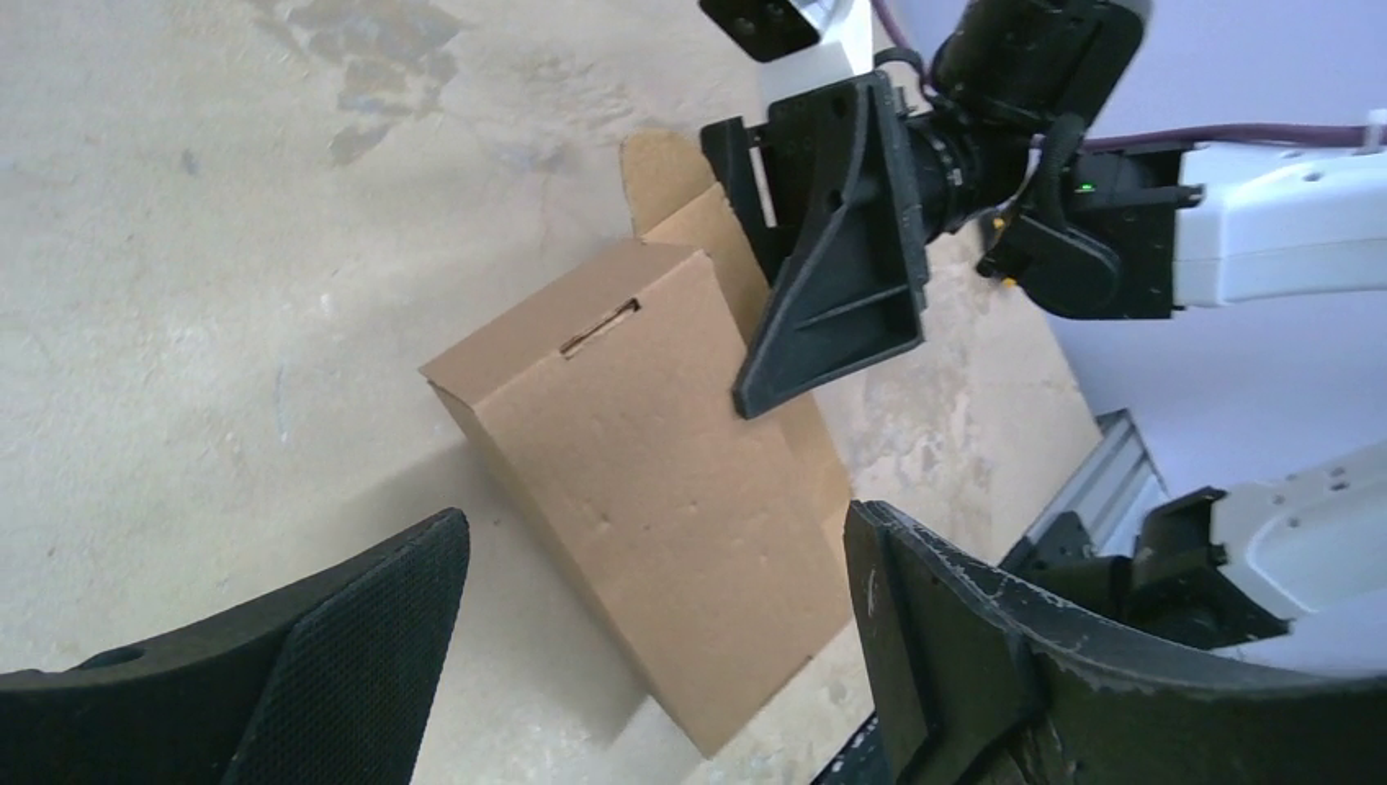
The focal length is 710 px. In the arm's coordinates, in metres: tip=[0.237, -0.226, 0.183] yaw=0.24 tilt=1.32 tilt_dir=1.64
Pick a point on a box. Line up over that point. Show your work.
Box: pixel (681, 499)
Spot straight below the gripper: (435, 607)
Offset right in the picture: about 0.053 m
Offset up in the picture: about 0.030 m
Picture right, in the arm's axes = (cos(yaw), sin(yaw)) = (cos(0.24), sin(0.24)) = (0.971, 0.238)
Picture up, in the arm's axes = (-sin(yaw), cos(yaw)) = (-0.238, 0.971)
Move = offset right * picture right + offset up * picture up = 0.053 * (0.971, 0.238) + 0.030 * (-0.238, 0.971) = (0.044, 0.042) m
Target = tip + move = (0.237, -0.226) + (0.044, 0.042) = (0.281, -0.184) m
Distance to move = sqrt(0.044^2 + 0.042^2) = 0.061 m
Lined up already (within 0.02 m)? 0.061 >= 0.02, so no
